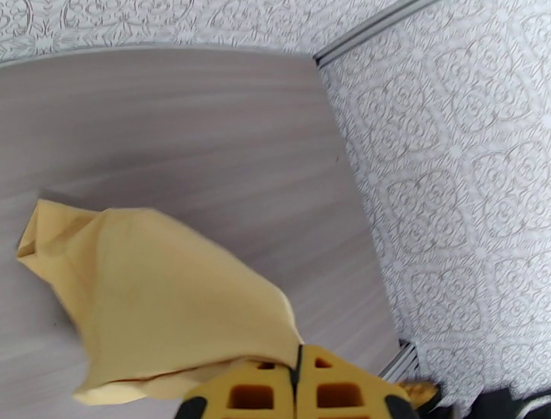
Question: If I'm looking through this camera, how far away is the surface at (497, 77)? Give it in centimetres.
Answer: 42.8 centimetres

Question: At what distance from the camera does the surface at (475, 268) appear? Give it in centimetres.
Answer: 53.7 centimetres

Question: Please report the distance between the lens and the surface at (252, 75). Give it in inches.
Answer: 22.2 inches

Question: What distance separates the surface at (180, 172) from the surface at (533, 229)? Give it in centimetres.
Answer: 61.5 centimetres

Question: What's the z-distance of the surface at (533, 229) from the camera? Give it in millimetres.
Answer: 438 millimetres

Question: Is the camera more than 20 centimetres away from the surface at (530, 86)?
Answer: yes

